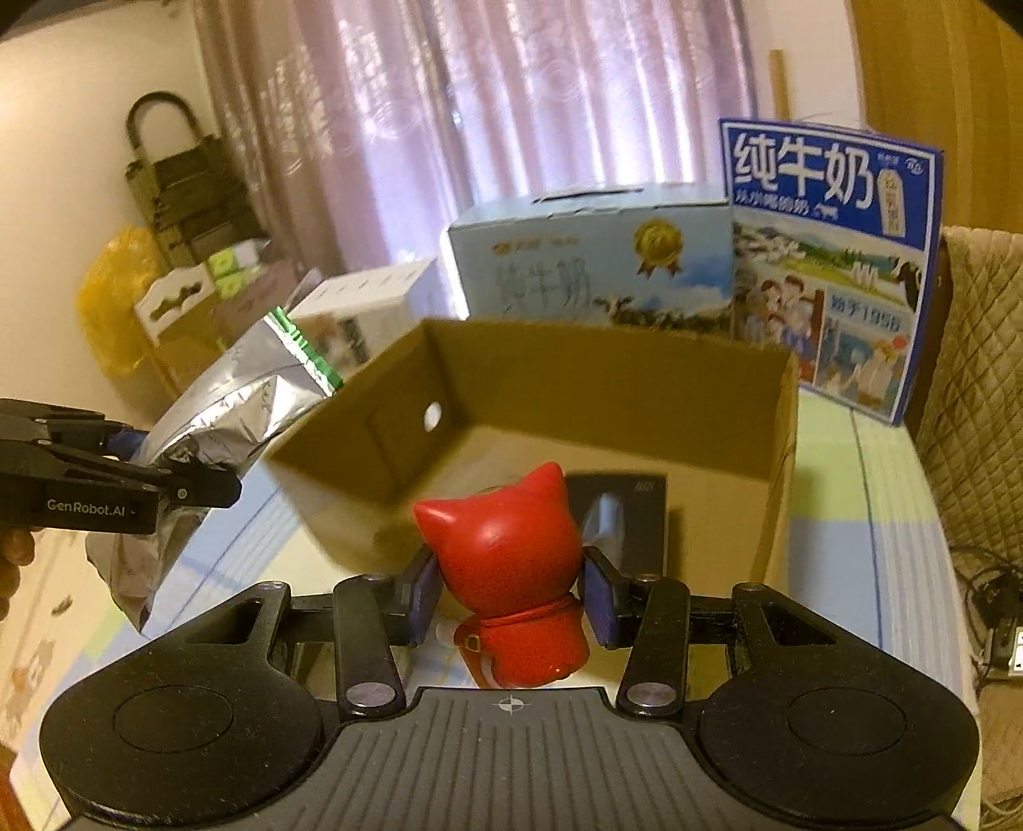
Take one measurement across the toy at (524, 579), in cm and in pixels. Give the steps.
Physical size: about 3.3 cm
Endpoints: (458, 600), (581, 563)
Size in pixels = sqrt((581 - 458)^2 + (600 - 563)^2) = 128 px
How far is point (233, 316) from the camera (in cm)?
104.1
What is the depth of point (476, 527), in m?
0.115
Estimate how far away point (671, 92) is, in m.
0.936
